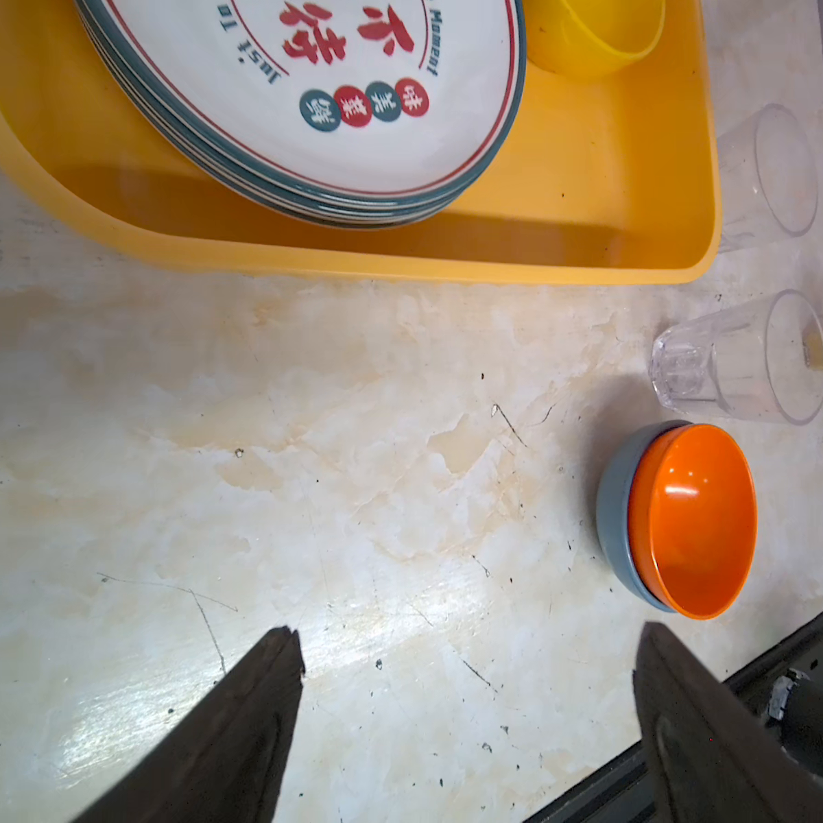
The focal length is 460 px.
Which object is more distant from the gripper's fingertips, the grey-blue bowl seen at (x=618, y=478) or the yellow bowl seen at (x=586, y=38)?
the yellow bowl
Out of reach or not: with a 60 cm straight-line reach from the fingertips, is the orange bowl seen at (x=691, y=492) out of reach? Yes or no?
no
